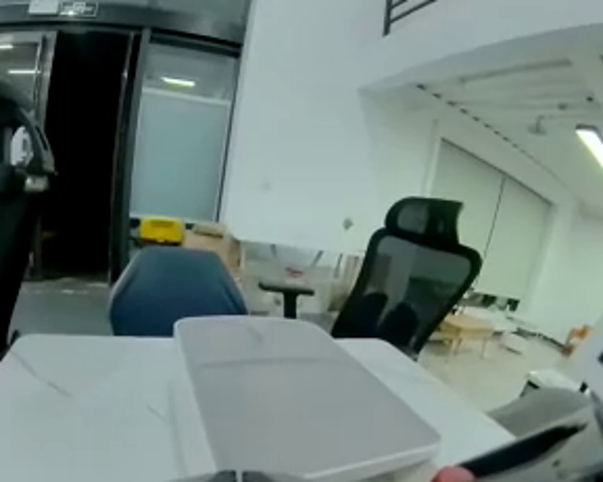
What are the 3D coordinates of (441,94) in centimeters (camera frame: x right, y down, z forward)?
(158.8, -168.3, 354.1)

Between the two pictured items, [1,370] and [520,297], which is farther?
[520,297]

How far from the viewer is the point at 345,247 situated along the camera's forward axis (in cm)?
322.9

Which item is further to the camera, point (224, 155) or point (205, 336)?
point (224, 155)

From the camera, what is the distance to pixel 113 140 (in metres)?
2.611

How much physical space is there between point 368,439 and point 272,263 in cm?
257.4

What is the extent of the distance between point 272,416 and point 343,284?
3061 millimetres

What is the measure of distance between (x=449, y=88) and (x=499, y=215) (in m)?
2.368

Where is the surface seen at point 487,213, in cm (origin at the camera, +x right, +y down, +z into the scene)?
(275.5, -48.9, 461.0)

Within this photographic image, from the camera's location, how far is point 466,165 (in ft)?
13.910

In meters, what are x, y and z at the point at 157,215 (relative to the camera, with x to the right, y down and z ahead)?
(-1.378, -0.288, 2.904)

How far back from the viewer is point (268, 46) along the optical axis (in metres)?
2.864

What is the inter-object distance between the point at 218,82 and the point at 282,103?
2.155 ft

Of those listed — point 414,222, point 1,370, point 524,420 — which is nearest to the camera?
point 1,370

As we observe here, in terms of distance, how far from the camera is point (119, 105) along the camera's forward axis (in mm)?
2580

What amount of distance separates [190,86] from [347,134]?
1.593 meters

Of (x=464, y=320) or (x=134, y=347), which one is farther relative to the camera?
(x=464, y=320)

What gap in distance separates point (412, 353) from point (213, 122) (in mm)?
2804

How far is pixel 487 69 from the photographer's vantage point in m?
2.650

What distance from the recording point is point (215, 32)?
282.2 cm

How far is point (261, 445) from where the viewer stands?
0.178 metres

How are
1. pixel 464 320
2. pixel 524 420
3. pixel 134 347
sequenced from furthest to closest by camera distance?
pixel 464 320, pixel 524 420, pixel 134 347

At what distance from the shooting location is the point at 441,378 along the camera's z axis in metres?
2.853
